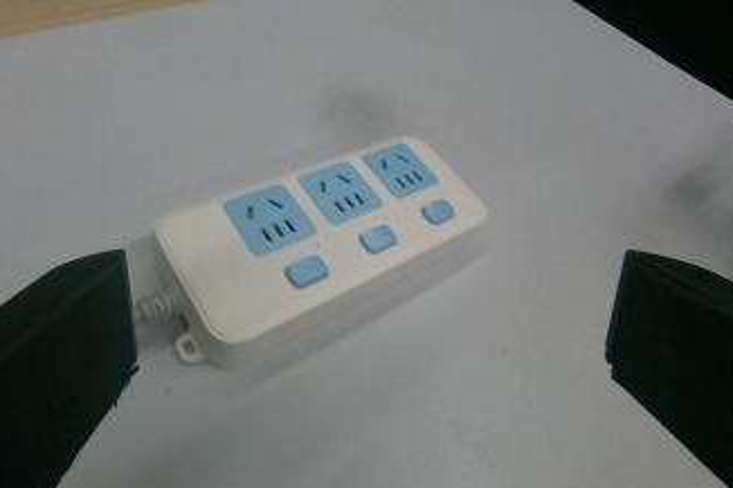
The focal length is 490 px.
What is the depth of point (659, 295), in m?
0.075
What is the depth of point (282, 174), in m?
0.289
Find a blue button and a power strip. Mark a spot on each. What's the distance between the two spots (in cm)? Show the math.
Blue button: pixel (306, 273), depth ≈ 21.5 cm
Power strip: pixel (277, 250), depth ≈ 22.0 cm
Offset across the image ≈ 1.6 cm
Depth offset = 22.0 - 21.5 = 0.5 cm
Distance = √(offset across the image² + depth offset²) = √(1.6² + 0.5²) = 1.7 cm
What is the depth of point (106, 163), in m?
0.264
